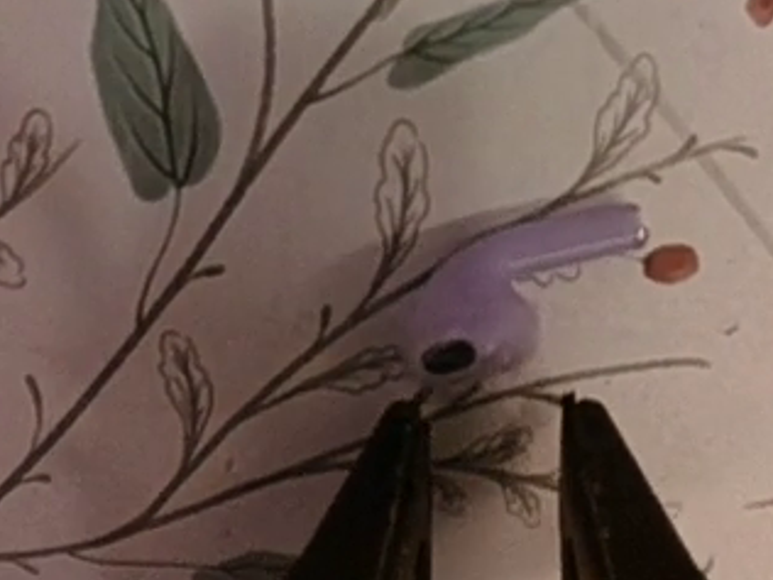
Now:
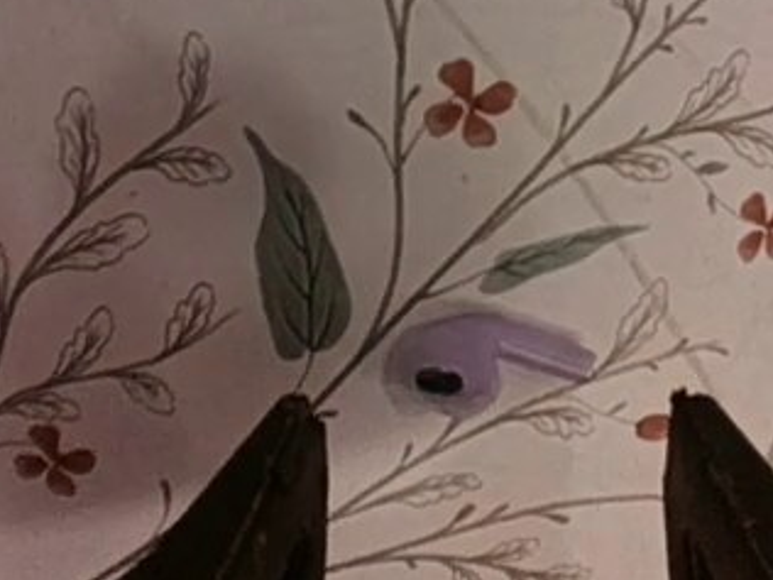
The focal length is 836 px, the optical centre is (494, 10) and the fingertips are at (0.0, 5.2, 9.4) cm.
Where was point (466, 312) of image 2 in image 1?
[374, 118]
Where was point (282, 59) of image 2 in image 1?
out of view
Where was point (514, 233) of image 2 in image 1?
[426, 3]
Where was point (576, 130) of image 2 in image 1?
out of view
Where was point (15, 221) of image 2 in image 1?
out of view
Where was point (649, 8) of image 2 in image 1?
out of view
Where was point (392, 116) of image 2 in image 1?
out of view
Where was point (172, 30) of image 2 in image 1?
out of view
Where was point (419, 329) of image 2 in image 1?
[315, 146]
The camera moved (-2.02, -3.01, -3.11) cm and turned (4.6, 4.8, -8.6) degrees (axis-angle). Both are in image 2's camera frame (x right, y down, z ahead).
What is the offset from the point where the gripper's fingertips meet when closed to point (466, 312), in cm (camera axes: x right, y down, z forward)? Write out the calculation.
Same point in image 1: (374, 118)
Lens distortion: small
Corrected for the turn = (374, 118) rotated by (-4.6, -4.8, 8.6) degrees = (279, 164)
Shift in x = 279 − 466 = -187 px
Pixels from centre = 279 − 494 = -215 px
Depth = (focal length × move right − pixels from centre × move ahead) ÷ shift = (836 × (-2.02) − (-215) × (-3.11)) ÷ (-187) = (-1688.72 − 668.65) ÷ (-187) = -2357.37 ÷ (-187) = 12.6 cm
Right of the camera = (x − centre x) × depth ÷ focal length = (466 − 494) × 12.6 ÷ 836 = -0.4 cm
Down from the camera = (y − centre y) × depth ÷ focal length = (312 − 10) × 12.6 ÷ 836 = 4.6 cm
From the fingertips = (right, down, depth) − fingertips = (-0.4, 4.6, 12.6) − (0.0, 5.2, 9.4) = (-0.4, -0.6, 3.2) cm
Is that point where the fingertips would close? no
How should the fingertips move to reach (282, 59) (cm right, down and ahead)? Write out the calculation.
Same point in image 1: out of view, so can't triangulate
Depth ≈ 12.0 cm
Right of the camera = (x − centre x) × depth ÷ focal length = (282 − 494) × 12.0 ÷ 836 = -3.0 cm
Down from the camera = (y − centre y) × depth ÷ focal length = (59 − 10) × 12.0 ÷ 836 = 0.7 cm
From the fingertips = (right, down, depth) − fingertips = (-3.0, 0.7, 12.0) − (0.0, 5.2, 9.4) = (-3.0, -4.5, 2.6) cm
Is that point where the fingertips would close? no
